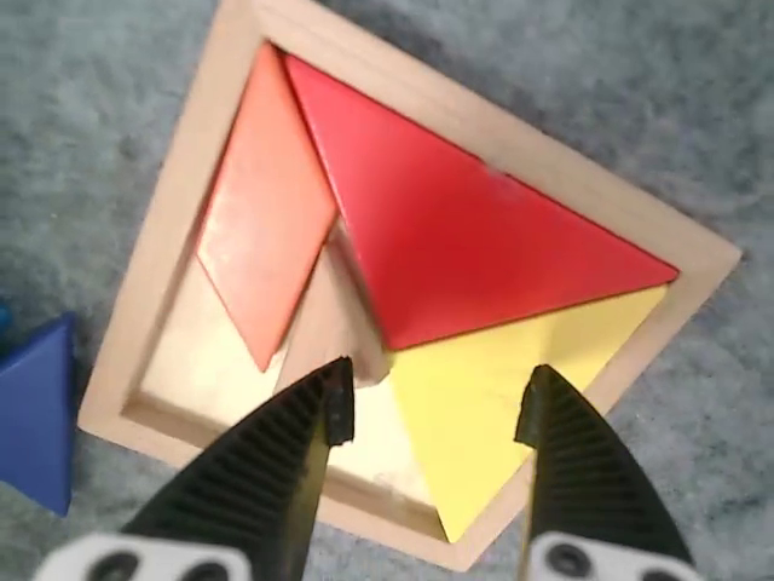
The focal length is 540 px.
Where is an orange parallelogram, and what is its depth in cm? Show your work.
Pixel: (265, 206)
Edges: (213, 191), (329, 229)
Apparent span = sqrt((329 - 213)^2 + (229 - 191)^2) = 122 px
True span ≈ 2.8 cm
Depth = focal length * true span / apparent span = 540 * 2.8 / 122 = 12.4 cm
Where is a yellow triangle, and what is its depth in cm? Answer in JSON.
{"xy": [508, 386], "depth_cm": 14.4}
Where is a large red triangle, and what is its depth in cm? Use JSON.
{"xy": [461, 241], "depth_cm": 12.6}
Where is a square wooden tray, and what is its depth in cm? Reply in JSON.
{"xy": [183, 219], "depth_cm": 12.7}
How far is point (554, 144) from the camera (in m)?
0.12
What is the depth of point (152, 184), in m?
0.13
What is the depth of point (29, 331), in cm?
14.8
